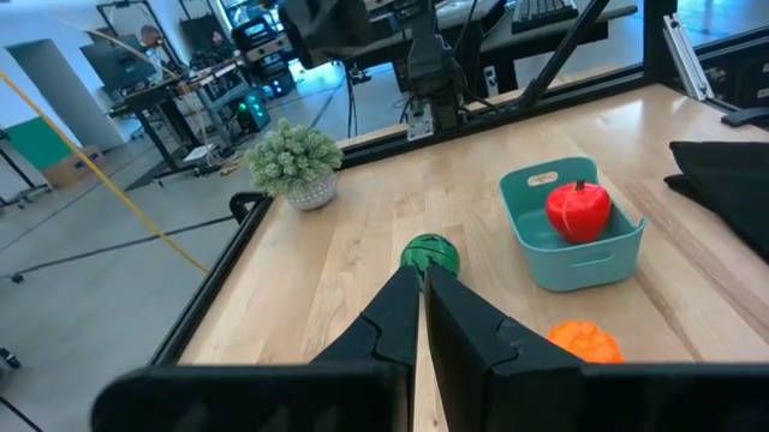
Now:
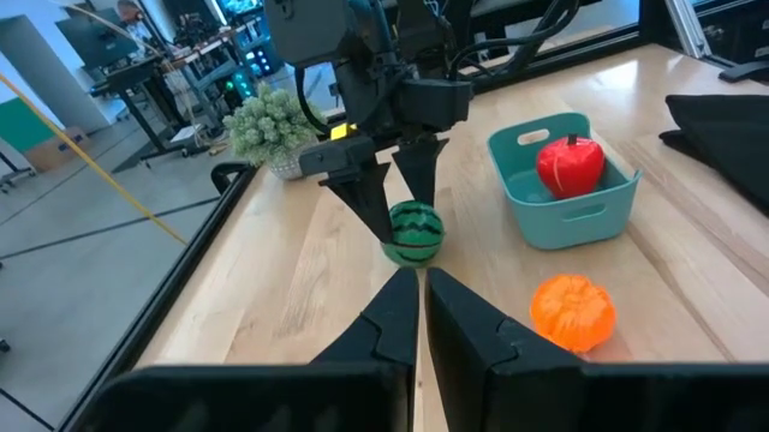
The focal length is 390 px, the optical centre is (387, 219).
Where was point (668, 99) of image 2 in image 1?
[672, 145]
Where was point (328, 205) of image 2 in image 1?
[344, 238]
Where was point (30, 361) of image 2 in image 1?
[39, 378]
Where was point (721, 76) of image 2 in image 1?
[723, 120]
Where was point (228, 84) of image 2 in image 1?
[241, 105]
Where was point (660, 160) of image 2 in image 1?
[664, 203]
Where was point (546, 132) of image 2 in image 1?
[554, 174]
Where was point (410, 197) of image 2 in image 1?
[423, 232]
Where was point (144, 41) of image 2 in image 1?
[162, 65]
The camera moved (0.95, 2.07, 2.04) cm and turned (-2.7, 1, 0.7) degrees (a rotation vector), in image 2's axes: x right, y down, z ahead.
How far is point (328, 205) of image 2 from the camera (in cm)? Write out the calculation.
Match in image 1: (344, 238)
Lens distortion: small
Corrected for the turn = (344, 238) rotated by (2.7, -1, -0.7) degrees = (337, 220)
Shift in y = 220 - 205 = 15 px
Pixels from centre = 220 - 219 = 1 px
Depth = (focal length * move down - pixels from centre * move ahead) / shift = (390 * 2.07 - 1 * 2.04) / 15 = (807.3 - 2.04) / 15 = 805.26 / 15 = 53.7 cm
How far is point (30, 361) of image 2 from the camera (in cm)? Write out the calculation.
Match in image 1: (39, 378)
Lens distortion: small
Corrected for the turn = (39, 378) rotated by (2.7, -1, -0.7) degrees = (35, 363)
Shift in x = 35 - 30 = 5 px, too small to triangulate
Depth by eye ~ 205.1 cm
